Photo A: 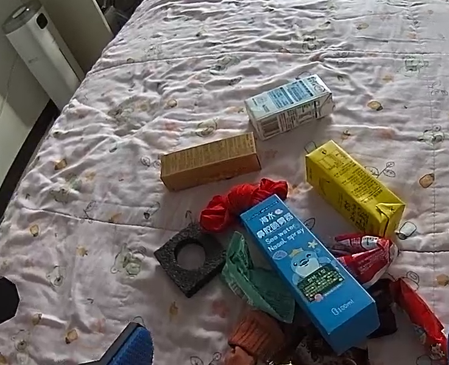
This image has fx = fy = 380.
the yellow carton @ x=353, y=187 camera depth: 370mm
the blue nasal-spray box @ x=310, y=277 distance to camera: 301mm
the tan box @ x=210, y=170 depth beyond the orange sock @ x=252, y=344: 147mm
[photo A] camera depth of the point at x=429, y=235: 363mm
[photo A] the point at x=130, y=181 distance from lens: 532mm
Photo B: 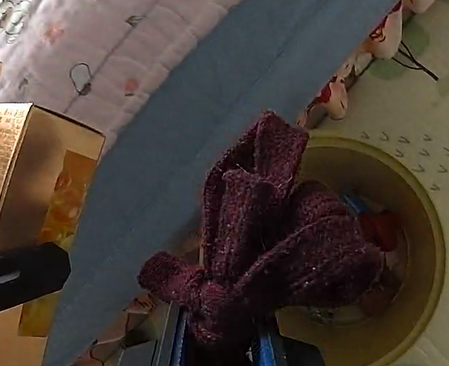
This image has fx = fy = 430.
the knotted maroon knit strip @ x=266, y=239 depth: 102mm
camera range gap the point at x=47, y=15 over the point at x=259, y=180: 193mm
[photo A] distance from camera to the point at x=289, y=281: 307mm
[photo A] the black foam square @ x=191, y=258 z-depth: 430mm
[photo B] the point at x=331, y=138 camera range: 477mm
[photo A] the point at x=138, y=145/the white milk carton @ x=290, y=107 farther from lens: the point at x=138, y=145
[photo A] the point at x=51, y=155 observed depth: 623mm
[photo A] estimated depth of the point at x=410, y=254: 360mm
